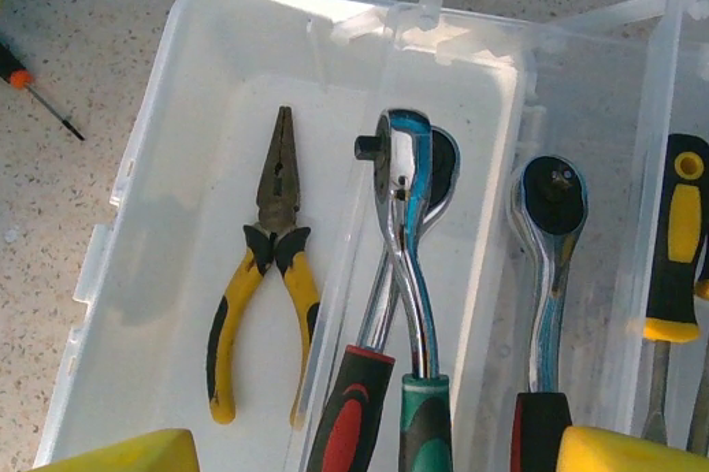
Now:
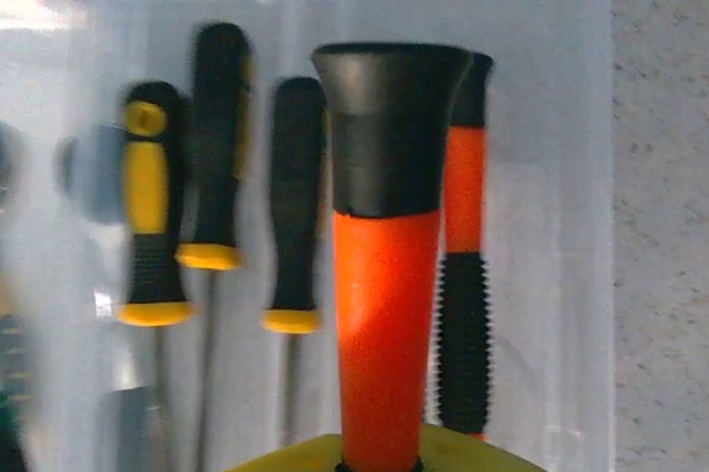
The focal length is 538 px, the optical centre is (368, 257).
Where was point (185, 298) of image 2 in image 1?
[696, 322]
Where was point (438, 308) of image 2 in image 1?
out of view
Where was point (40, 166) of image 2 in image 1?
[356, 175]
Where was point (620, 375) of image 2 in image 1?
out of view
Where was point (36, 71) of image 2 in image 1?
[363, 92]
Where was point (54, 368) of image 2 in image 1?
hidden
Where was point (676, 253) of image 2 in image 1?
out of view
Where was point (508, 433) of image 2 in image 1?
out of view
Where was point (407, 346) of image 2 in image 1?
moved
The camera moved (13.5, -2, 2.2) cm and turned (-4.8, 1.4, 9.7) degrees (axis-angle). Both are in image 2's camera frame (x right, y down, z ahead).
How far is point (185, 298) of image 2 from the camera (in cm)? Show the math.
Same point in image 1: (696, 322)
Lens distortion: small
Corrected for the turn = (696, 322) rotated by (4.8, -1.4, -9.7) degrees = (680, 222)
Disparity in x = 680 - 185 = 495 px
Pixels from centre = 680 - 368 = 312 px
Depth = (focal length * move right - pixels from centre * move ahead) / disparity = (538 * 13.5 - 312 * 2.2) / 495 = (7263 - 686.4) / 495 = 6576.6 / 495 = 13.3 cm
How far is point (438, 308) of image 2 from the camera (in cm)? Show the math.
Same point in image 1: out of view, so can't triangulate
Estimated depth ≈ 12.9 cm
